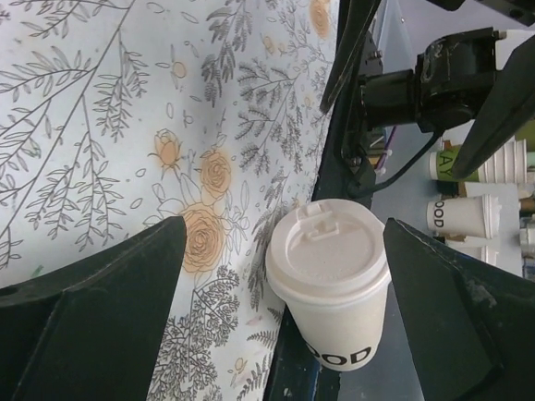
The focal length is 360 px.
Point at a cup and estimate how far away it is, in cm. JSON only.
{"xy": [325, 261], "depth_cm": 23.2}
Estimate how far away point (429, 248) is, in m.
0.107
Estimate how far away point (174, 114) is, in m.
0.201
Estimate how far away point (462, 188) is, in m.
0.879
